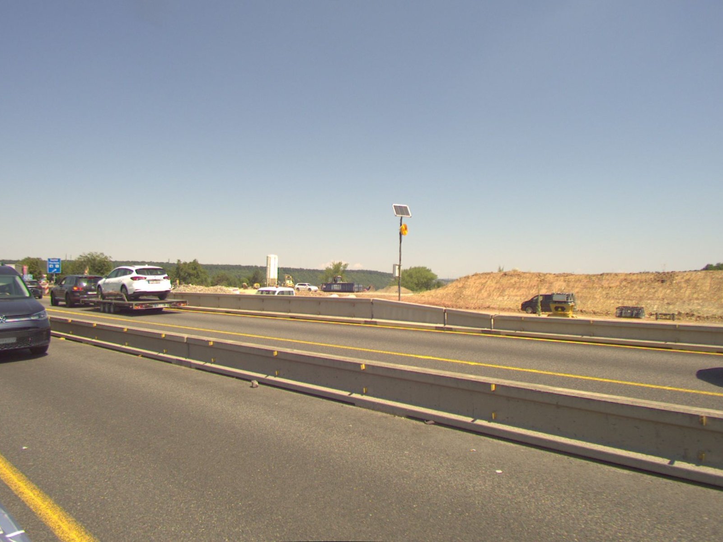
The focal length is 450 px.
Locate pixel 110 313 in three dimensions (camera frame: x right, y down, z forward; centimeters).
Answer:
(-1063, 176, 1854)

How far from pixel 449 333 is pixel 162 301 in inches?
494

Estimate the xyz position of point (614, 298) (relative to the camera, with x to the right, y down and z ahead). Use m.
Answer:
(26.15, 2.76, 48.24)

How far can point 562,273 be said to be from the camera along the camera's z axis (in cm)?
5544

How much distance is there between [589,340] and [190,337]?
9264 millimetres

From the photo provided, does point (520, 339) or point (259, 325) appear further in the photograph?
point (259, 325)

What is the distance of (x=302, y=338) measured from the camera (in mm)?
10620

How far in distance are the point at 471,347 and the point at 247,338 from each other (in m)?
5.15

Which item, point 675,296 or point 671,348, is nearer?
point 671,348

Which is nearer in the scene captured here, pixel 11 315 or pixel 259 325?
pixel 11 315

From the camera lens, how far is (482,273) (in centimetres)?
6176

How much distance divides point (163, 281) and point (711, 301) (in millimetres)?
46267

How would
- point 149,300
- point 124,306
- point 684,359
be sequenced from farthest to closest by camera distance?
point 149,300
point 124,306
point 684,359

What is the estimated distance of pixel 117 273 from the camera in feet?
62.0

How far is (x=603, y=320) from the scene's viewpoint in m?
10.00

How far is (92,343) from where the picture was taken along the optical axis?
9467mm

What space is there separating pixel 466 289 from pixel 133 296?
4818 cm

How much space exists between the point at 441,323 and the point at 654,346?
4.73 metres

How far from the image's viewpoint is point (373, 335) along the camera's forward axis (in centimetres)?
1129

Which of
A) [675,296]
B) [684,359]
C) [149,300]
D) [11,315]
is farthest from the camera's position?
[675,296]

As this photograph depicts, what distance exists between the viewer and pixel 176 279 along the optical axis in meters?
18.2

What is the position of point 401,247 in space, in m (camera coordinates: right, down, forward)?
(1.23, -0.70, 14.16)

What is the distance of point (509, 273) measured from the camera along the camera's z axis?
59.2 m
